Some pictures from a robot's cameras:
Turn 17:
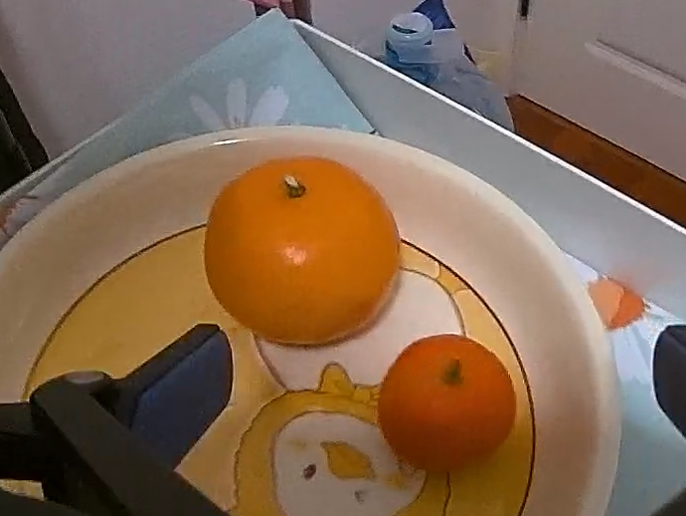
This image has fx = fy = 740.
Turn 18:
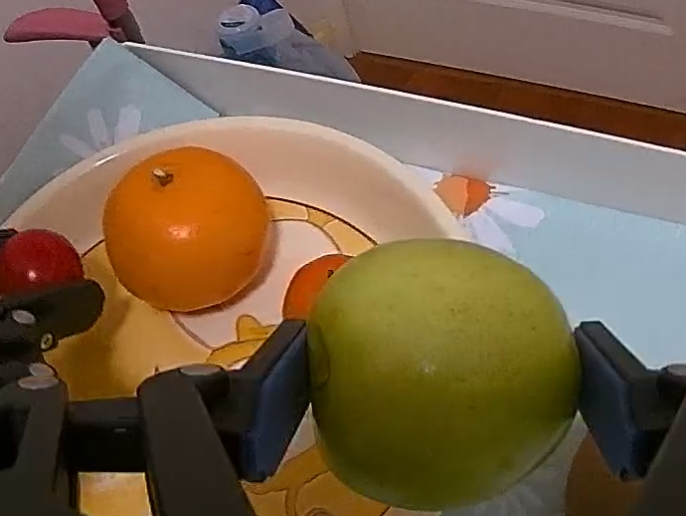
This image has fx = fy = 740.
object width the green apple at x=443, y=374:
4.6 cm
